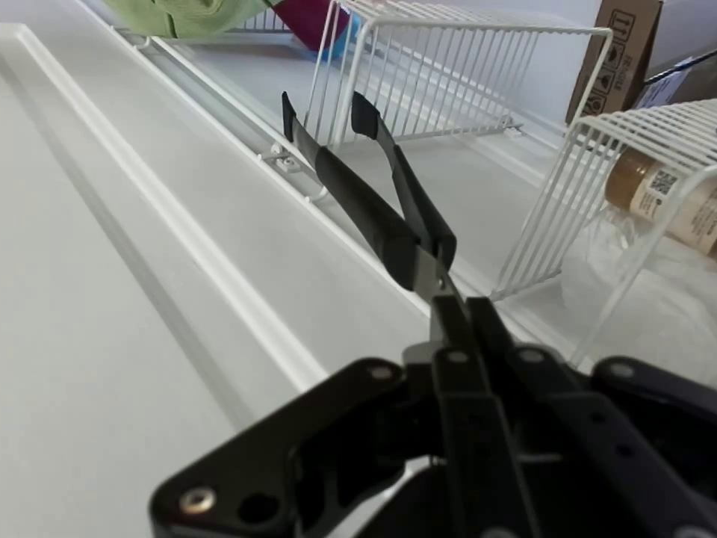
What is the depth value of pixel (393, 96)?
564 mm.
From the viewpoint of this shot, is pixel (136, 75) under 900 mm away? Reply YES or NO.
YES.
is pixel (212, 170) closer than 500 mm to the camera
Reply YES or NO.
YES.
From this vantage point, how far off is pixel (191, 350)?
254 mm.
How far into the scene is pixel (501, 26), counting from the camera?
354 mm.
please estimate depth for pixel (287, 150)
403 mm.
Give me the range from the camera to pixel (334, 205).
373 mm.
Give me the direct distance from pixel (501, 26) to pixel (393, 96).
219 mm.
